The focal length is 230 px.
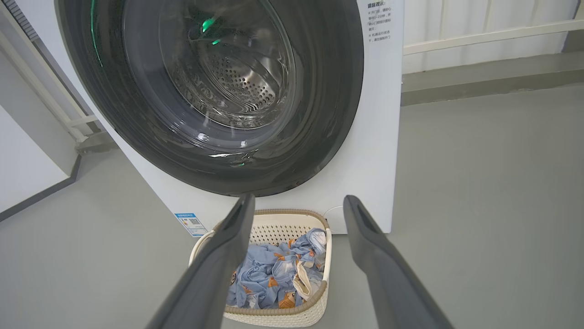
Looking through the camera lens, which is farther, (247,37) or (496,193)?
(496,193)

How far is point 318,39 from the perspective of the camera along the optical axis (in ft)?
0.944

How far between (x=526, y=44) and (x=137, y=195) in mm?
1947

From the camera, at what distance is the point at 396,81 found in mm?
331

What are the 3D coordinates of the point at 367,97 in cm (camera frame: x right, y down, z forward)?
(11.9, -10.5, 35.2)

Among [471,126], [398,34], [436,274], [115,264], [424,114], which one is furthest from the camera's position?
[424,114]

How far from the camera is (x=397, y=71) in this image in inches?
12.72

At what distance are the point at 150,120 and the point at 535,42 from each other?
5.342 ft

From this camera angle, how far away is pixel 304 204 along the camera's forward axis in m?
0.526

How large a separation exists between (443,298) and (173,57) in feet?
2.233

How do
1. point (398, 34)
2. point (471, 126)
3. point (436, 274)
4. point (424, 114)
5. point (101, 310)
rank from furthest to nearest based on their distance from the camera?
point (424, 114), point (471, 126), point (101, 310), point (436, 274), point (398, 34)

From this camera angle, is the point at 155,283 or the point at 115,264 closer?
the point at 155,283

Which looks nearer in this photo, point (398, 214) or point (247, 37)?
point (247, 37)

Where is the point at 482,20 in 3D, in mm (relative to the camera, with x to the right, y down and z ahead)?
(831, -629, 932)

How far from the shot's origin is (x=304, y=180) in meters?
0.417

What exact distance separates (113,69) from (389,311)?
496 mm

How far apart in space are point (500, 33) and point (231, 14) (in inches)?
48.12

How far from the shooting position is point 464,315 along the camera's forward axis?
0.398m

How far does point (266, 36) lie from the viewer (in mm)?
350

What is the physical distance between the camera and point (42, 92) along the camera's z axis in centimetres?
110.7

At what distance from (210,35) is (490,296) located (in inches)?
27.32

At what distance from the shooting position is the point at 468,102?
3.247 feet

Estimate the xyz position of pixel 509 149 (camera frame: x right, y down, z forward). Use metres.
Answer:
(0.711, -0.052, 0.708)
